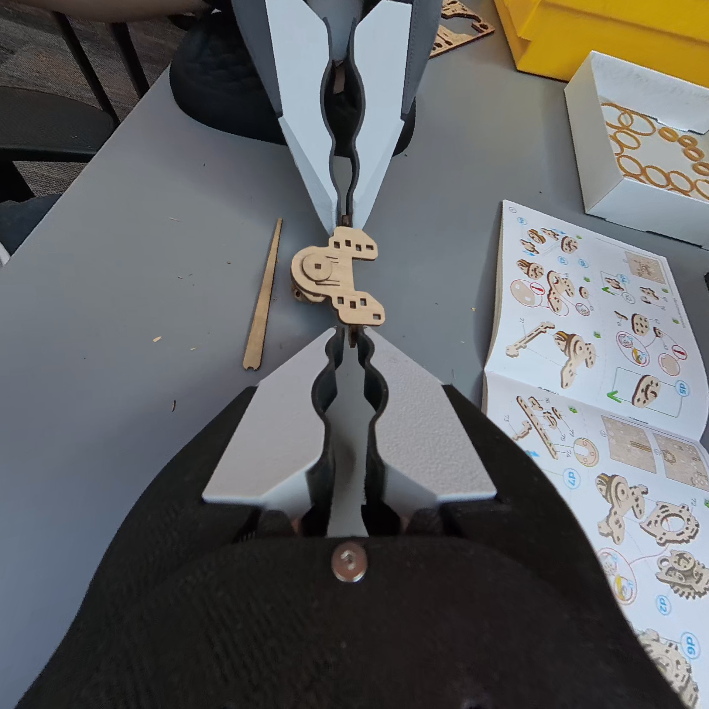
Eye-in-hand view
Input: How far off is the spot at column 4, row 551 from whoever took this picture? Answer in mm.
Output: 115 mm
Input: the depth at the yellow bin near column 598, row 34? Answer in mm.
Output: 285 mm
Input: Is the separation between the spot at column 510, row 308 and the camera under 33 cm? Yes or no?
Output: yes
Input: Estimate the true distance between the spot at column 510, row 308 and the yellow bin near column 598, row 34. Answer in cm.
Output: 32.6 cm
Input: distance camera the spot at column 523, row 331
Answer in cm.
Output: 18.0 cm
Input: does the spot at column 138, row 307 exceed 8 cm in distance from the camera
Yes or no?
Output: yes
